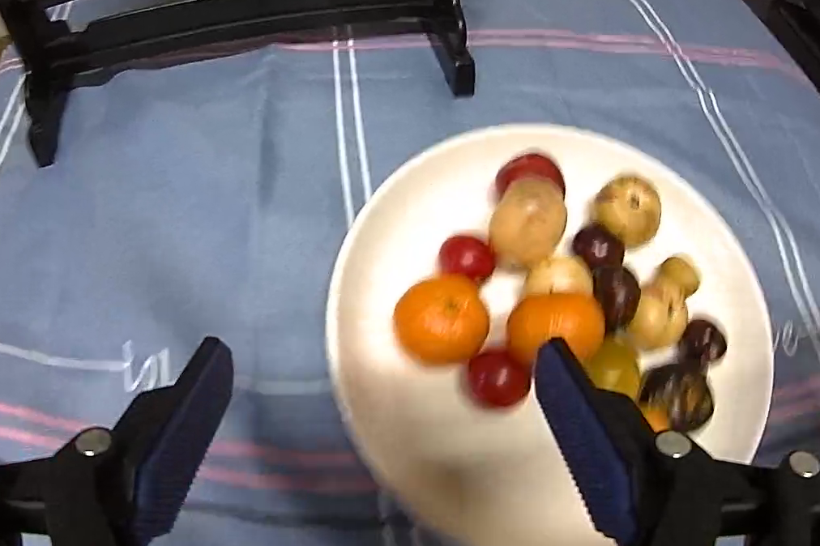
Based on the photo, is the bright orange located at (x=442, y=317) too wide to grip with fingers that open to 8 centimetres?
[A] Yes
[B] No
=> [B] No
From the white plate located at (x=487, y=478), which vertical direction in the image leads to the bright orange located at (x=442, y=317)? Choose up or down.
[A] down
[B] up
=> [B] up
